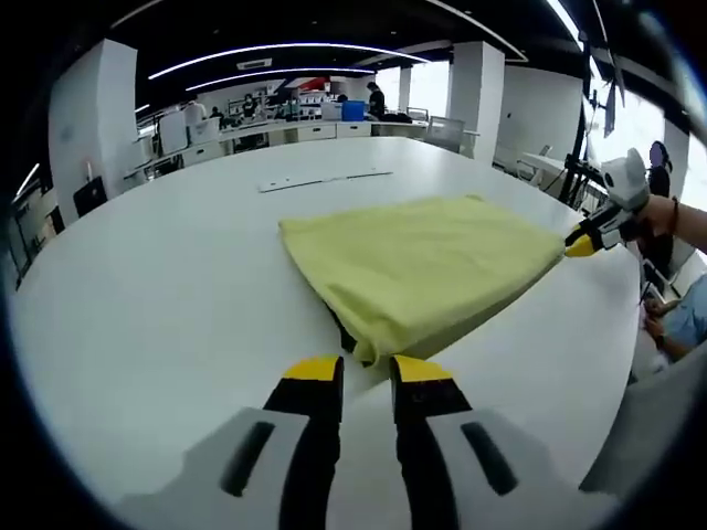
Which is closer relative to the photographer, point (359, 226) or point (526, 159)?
point (359, 226)

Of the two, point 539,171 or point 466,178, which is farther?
point 539,171

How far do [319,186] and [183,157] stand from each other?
2.107 m

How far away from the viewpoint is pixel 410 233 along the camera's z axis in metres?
0.274

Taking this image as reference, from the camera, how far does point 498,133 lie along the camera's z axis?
3.698 meters

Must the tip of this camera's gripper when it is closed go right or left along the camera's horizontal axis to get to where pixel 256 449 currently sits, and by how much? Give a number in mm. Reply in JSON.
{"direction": "left", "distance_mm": 28}

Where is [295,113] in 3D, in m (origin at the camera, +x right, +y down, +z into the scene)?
(-1.609, -3.513, 4.519)

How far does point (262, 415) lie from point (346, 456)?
0.252ft

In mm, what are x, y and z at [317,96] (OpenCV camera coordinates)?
(-1154, -4131, 4674)

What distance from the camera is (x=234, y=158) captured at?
2.317 feet

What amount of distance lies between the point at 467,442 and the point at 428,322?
4.65 inches

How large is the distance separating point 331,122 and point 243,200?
2337 millimetres

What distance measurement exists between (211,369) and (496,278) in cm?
27.4

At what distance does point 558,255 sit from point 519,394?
9.76 inches

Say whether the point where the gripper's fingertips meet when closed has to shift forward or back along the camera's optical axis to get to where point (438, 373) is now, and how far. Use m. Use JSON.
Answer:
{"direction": "back", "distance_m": 0.029}

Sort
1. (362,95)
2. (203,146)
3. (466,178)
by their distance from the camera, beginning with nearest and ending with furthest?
(466,178), (203,146), (362,95)

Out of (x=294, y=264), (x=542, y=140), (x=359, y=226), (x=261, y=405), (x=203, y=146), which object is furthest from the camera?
(x=542, y=140)

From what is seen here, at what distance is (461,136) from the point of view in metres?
2.305

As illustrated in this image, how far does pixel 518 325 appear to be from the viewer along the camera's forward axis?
0.576ft

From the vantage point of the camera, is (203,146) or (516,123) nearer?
(203,146)

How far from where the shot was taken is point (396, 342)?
0.494 ft

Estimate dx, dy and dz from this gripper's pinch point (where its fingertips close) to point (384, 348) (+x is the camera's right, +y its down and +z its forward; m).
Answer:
(0.016, 0.005, 0.019)

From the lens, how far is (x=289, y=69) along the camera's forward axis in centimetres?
415.5

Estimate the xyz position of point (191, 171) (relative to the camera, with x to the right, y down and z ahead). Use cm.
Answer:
(-62.6, -33.0, 63.1)

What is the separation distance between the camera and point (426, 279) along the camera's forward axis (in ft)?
0.690

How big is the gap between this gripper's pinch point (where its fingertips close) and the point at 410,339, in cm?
4.6

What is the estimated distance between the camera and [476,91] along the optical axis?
290.1 cm
